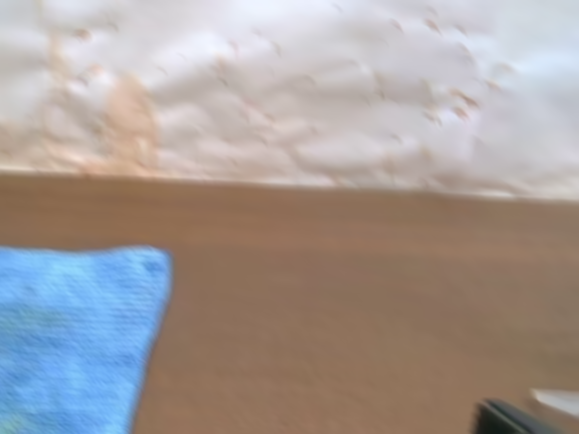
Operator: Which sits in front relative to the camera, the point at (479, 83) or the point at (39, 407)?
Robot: The point at (39, 407).
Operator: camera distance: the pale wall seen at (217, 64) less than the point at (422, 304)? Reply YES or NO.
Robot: NO.
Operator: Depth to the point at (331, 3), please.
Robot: About 22.0 inches.
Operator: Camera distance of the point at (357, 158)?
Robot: About 24.8 inches.
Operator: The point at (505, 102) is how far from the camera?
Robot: About 24.5 inches.
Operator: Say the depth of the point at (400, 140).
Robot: About 24.6 inches.
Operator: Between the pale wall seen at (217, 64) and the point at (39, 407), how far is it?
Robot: About 15.9 inches.
